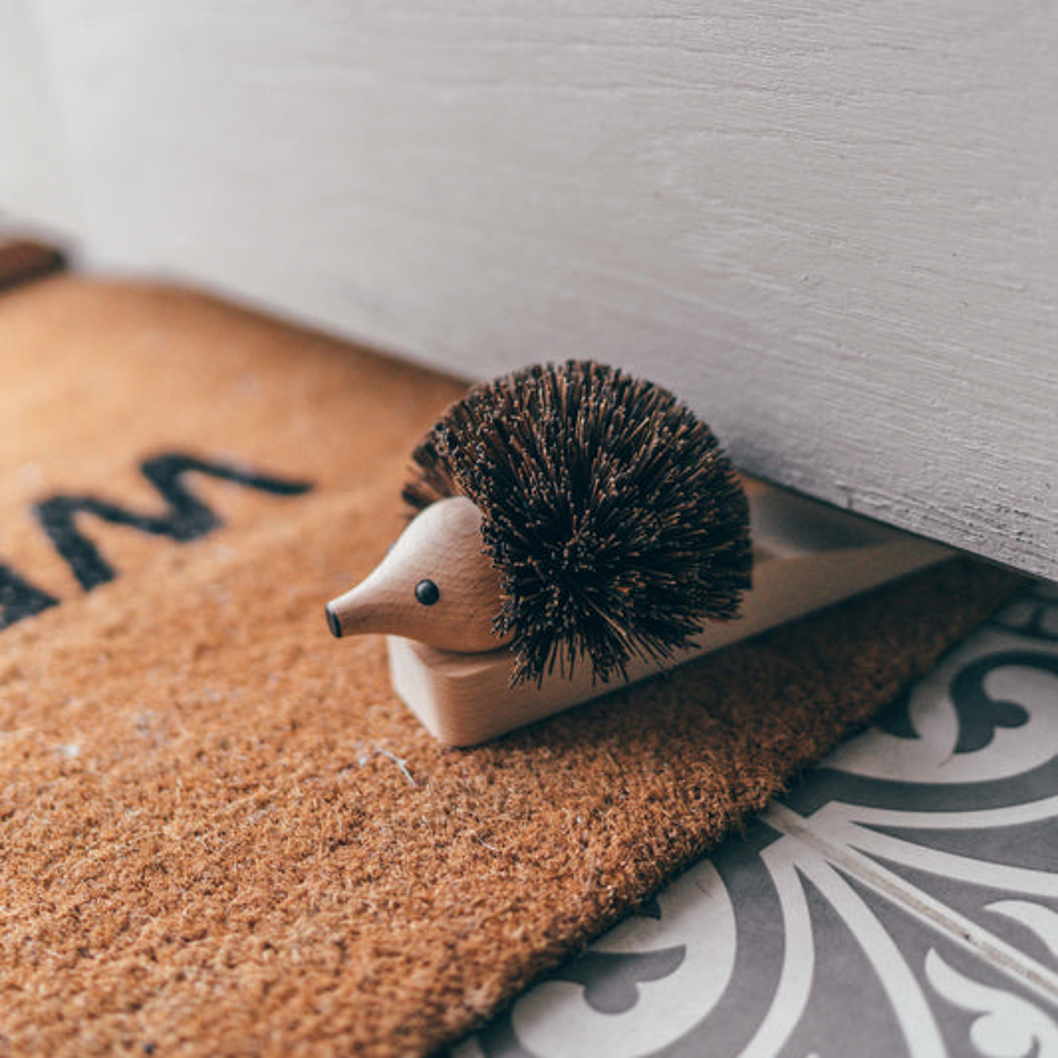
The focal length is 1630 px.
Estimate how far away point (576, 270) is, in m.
0.489
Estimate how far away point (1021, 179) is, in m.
0.378
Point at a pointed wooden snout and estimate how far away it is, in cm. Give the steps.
Position in the image: (429, 586)
Opposite edges: (336, 636), (487, 554)
Size in the image = sqrt((487 - 336)^2 + (636 - 554)^2) = 172 px
Real size: about 4.3 cm
Depth = focal length * real size / size in the image = 1630 * 4.3 / 172 = 40.8 cm
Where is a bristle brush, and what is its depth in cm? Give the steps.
Position in the image: (590, 552)
Opposite edges: (328, 606), (935, 546)
Size in the image = sqrt((935 - 328)^2 + (606 - 546)^2) = 610 px
Real size: about 15.5 cm
Depth = focal length * real size / size in the image = 1630 * 15.5 / 610 = 41.4 cm
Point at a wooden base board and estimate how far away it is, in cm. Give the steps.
Position in the image: (779, 594)
Opposite edges: (417, 713), (941, 546)
Size in the image = sqrt((941 - 417)^2 + (713 - 546)^2) = 550 px
Real size: about 15.3 cm
Depth = focal length * real size / size in the image = 1630 * 15.3 / 550 = 45.3 cm
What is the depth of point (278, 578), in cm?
50.6
